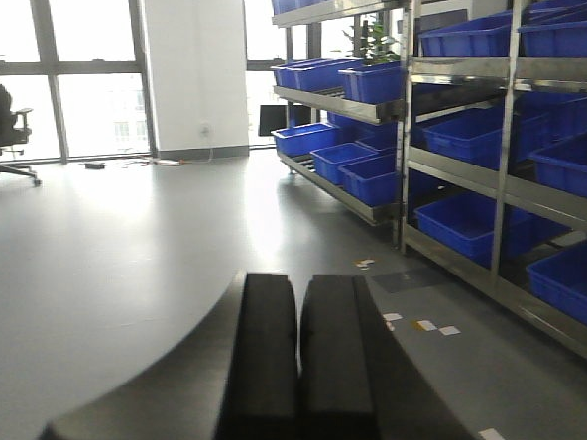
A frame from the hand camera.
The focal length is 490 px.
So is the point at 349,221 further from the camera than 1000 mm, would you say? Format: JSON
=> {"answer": true}
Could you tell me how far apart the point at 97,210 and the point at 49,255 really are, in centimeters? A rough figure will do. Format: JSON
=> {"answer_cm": 72}
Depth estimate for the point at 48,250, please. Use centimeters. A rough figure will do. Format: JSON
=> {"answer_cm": 268}
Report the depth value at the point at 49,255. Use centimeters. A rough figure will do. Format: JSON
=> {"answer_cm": 261}
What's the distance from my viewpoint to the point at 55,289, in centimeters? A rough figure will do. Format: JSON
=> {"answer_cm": 224}
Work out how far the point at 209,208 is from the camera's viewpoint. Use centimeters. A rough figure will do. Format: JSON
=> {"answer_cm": 327}
